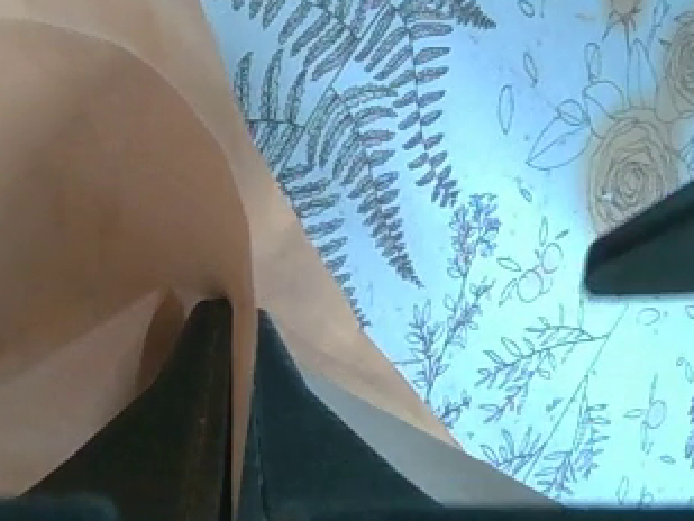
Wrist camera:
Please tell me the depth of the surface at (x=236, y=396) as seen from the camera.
107 mm
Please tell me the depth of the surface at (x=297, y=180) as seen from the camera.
217 mm
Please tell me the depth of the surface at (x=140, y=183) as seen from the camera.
170 mm
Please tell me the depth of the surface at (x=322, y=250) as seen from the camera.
225 mm
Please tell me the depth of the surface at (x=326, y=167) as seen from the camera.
221 mm
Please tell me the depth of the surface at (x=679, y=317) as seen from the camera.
314 mm
